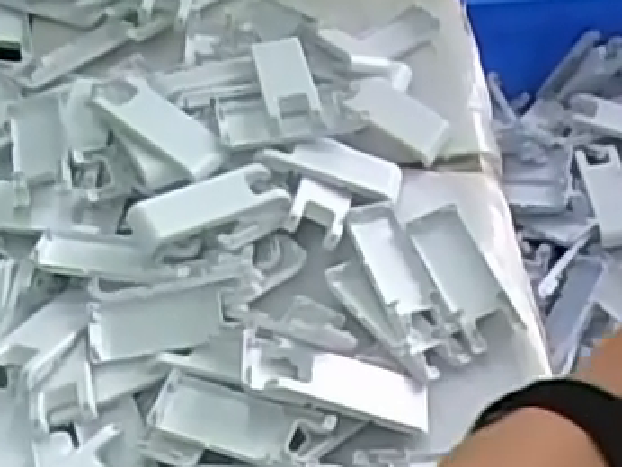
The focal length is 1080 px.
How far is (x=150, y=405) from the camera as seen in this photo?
67.7cm

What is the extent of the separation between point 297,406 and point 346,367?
0.04 metres

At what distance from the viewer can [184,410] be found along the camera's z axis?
0.65 meters

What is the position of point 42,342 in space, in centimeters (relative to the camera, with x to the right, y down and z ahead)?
(-16.1, 6.5, 66.3)

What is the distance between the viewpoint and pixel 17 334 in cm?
66.8

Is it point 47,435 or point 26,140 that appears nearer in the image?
point 47,435

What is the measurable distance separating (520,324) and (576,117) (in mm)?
369

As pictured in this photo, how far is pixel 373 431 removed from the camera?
2.142ft

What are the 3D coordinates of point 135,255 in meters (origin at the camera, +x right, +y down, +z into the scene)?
(-0.115, 0.014, 0.721)

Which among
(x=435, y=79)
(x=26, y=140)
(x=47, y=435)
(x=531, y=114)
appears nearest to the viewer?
(x=47, y=435)

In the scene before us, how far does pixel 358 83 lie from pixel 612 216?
0.999 feet

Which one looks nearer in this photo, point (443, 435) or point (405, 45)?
point (443, 435)

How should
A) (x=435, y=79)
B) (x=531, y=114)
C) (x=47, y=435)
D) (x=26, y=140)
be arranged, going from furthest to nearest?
(x=531, y=114) > (x=435, y=79) > (x=26, y=140) > (x=47, y=435)

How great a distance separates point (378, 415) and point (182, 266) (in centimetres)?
15.5

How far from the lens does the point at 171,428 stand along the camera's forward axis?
2.112 ft

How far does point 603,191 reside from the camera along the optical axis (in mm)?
971

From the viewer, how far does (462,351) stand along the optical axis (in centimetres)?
69.1

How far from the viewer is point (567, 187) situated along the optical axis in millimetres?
968

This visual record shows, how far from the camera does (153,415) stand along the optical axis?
64.8 cm

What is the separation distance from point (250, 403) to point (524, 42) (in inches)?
20.28

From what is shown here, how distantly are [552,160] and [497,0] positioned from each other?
156mm

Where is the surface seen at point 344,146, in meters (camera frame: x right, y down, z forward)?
(0.024, -0.062, 0.767)

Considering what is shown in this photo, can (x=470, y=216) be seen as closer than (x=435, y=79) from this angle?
Yes
